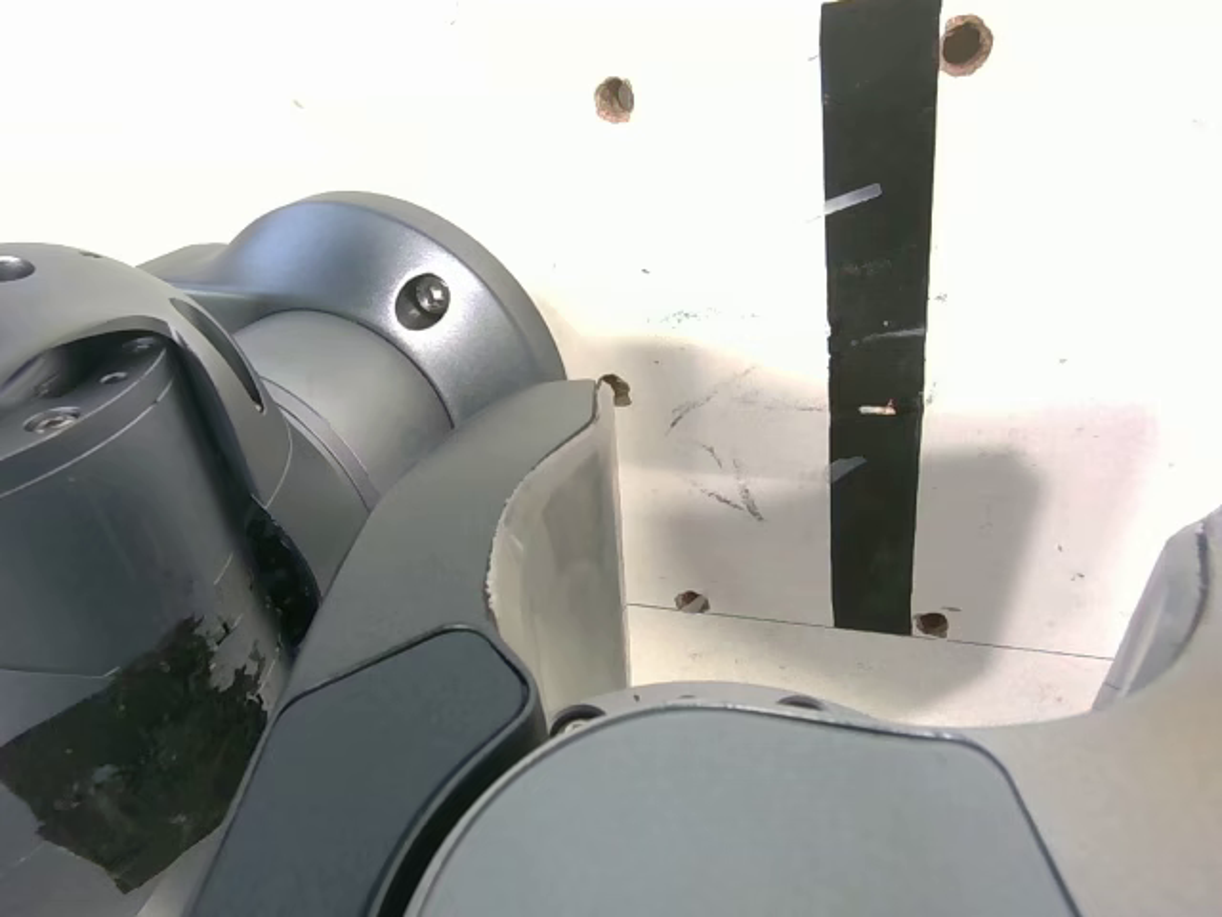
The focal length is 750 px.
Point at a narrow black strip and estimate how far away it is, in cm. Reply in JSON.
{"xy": [881, 42], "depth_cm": 13.2}
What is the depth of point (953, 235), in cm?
14.5
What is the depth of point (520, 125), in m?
0.160
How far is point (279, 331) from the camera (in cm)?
16.5
